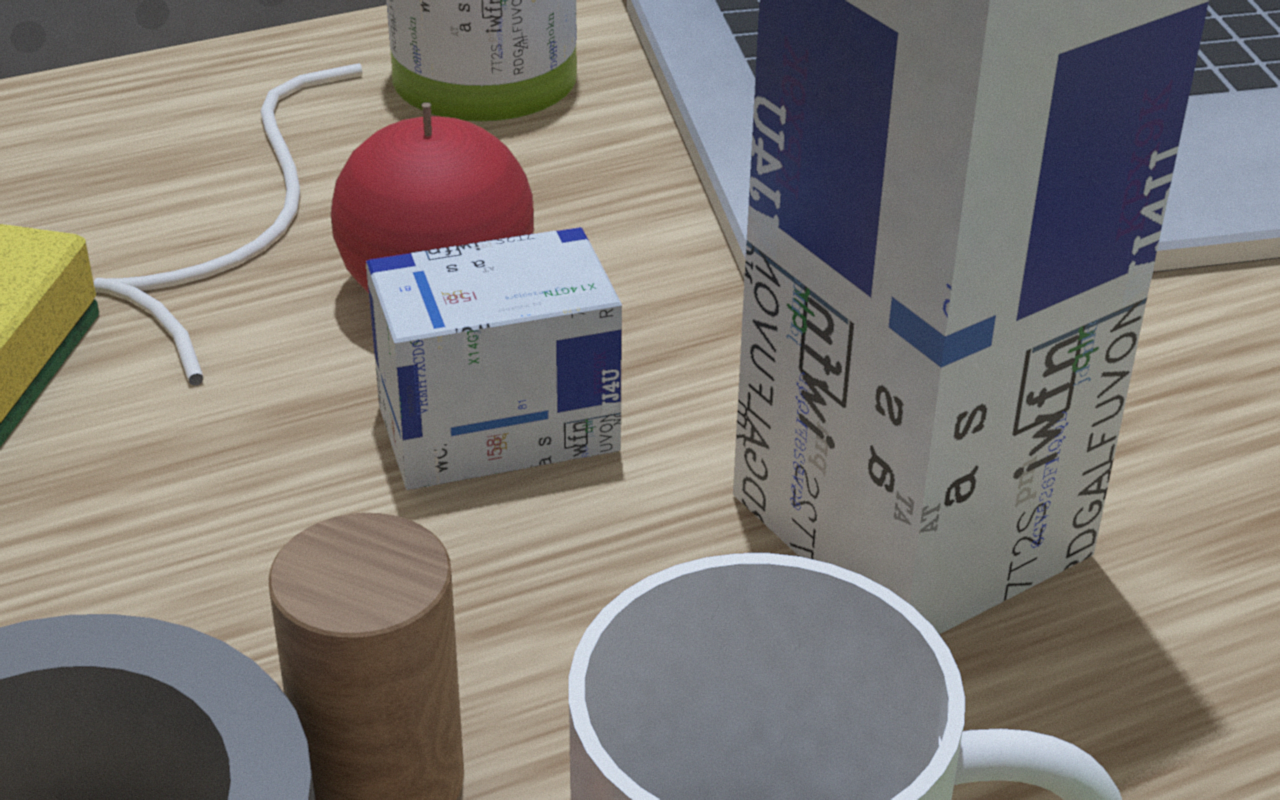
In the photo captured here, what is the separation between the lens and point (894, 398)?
473 mm

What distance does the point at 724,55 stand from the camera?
0.738 metres

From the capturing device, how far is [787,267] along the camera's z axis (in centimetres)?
49.3

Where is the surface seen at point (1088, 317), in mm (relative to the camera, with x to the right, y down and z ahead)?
(108, -20, 476)

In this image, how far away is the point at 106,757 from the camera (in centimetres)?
45.5

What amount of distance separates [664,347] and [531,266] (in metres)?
0.074

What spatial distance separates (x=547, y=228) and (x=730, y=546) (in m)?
0.168

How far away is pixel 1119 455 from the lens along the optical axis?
575 millimetres

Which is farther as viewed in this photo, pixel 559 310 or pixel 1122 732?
pixel 559 310

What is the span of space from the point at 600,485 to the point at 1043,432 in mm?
133

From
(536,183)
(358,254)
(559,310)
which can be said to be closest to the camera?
(559,310)

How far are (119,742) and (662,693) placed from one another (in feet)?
0.422

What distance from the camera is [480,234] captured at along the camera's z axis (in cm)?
59.2

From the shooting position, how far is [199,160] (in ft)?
2.289

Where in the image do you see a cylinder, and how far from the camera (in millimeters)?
(371, 657), 422 millimeters

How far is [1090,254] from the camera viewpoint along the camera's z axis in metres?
0.463

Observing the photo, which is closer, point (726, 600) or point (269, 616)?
point (726, 600)

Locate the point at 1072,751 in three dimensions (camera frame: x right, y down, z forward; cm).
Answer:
(8.4, 6.8, 38.4)
